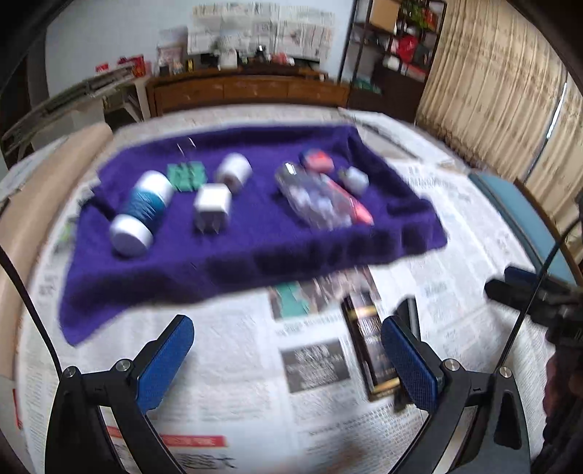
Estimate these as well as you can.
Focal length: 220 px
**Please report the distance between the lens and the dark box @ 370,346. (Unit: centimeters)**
13.1

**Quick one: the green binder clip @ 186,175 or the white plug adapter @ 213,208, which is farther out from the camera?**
green binder clip

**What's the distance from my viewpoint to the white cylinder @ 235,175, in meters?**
0.196

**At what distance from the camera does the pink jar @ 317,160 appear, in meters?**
0.242

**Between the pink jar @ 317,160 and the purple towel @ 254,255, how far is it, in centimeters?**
16.1

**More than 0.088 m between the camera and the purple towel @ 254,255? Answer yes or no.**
Yes

